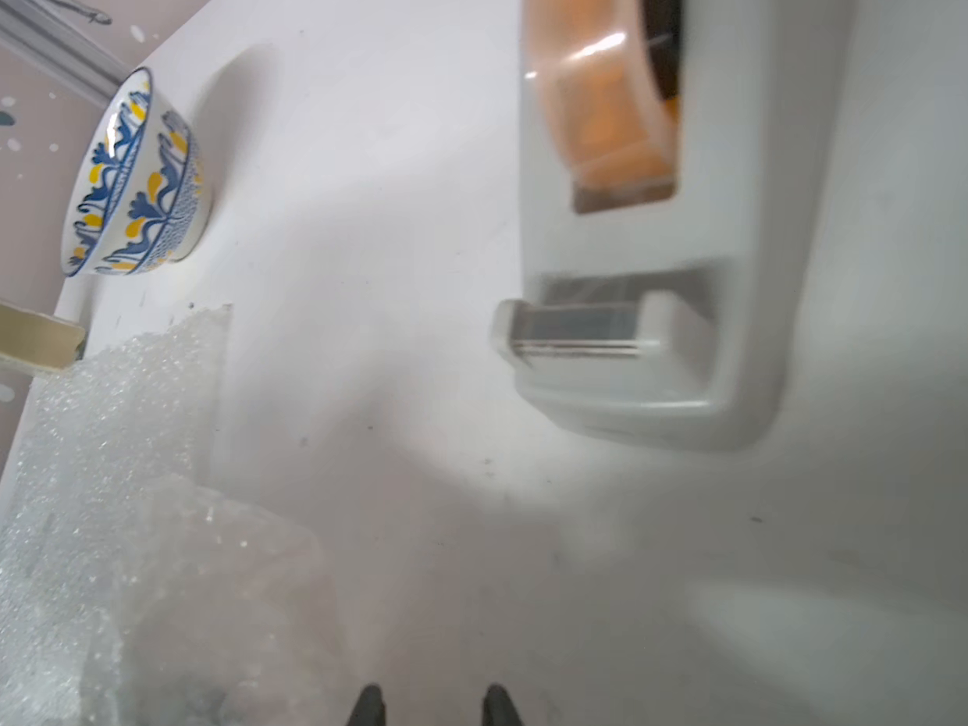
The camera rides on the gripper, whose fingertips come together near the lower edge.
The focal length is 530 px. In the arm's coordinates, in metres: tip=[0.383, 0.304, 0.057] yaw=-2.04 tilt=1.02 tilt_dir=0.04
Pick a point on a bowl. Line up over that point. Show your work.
Bowl: pixel (140, 195)
Spot straight below the gripper: (545, 696)
Error right in the image ≈ -0.190 m
Error up in the image ≈ 0.213 m
Image right, in the arm's axes = (cos(yaw), sin(yaw)) = (cos(-2.04), sin(-2.04)) = (-0.452, -0.892)
Image up, in the arm's axes = (-sin(yaw), cos(yaw)) = (0.892, -0.452)
Move = error right × image right + error up × image up = -0.190 × (-0.452, -0.892) + 0.213 × (0.892, -0.452) = (0.276, 0.073) m
Target = tip + move = (0.383, 0.304) + (0.276, 0.073) = (0.659, 0.377) m
Distance to move = √(0.276² + 0.073²) = 0.285 m
Lined up already (within 0.02 m)? 0.285 ≥ 0.02, so no
